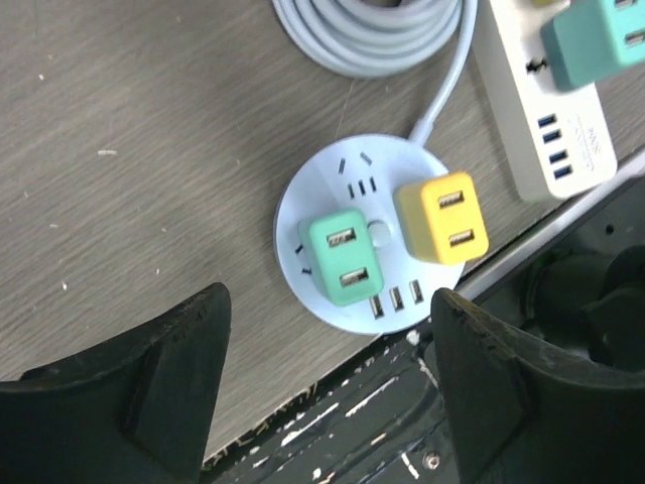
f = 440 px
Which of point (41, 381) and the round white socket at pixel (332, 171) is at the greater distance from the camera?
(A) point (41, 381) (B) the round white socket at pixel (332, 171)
(B) the round white socket at pixel (332, 171)
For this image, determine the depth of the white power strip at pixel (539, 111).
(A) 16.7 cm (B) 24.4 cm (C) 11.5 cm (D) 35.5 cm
(B) 24.4 cm
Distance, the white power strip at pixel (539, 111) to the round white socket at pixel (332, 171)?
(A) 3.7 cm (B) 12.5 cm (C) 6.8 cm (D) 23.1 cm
(B) 12.5 cm
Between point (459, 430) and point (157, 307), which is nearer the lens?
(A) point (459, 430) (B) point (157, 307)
(A) point (459, 430)
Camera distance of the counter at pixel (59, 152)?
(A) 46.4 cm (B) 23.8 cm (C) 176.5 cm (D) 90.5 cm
(B) 23.8 cm
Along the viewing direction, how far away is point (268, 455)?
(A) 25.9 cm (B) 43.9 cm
(A) 25.9 cm
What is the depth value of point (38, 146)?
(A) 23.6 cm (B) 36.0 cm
(A) 23.6 cm
